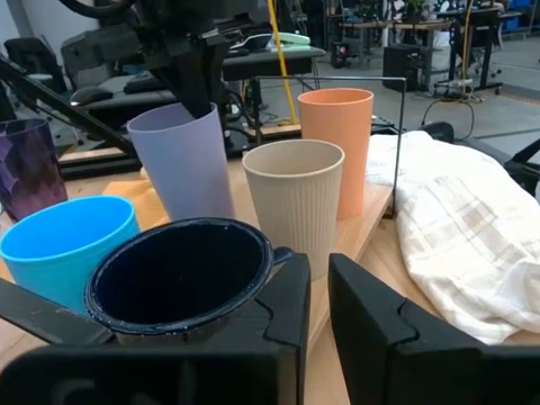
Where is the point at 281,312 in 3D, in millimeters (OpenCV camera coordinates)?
(2, 21, 69)

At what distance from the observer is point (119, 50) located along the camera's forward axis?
25.3 cm

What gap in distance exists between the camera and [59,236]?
0.281m

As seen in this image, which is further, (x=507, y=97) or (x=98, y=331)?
(x=507, y=97)

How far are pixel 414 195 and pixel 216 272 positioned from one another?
0.279 m

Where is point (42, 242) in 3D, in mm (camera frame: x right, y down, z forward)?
(-165, 29, 270)

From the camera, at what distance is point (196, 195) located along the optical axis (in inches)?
12.28

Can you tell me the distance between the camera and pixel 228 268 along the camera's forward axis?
251mm

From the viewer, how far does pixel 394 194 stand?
1.529 feet

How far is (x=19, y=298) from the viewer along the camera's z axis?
4.69 inches

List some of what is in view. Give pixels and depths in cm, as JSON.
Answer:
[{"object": "tan cup", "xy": [294, 192], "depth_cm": 26.6}, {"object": "orange cup", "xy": [351, 129], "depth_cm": 34.6}, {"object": "dark navy mug", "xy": [180, 276], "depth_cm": 26.1}]

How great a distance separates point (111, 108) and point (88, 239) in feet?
2.943

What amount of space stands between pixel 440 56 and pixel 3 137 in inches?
181.61

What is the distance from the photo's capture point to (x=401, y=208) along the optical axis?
1.440 feet

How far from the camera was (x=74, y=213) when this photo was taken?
28.8 cm

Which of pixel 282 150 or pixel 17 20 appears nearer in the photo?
pixel 282 150

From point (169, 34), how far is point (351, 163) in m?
0.203

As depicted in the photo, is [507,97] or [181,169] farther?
[507,97]
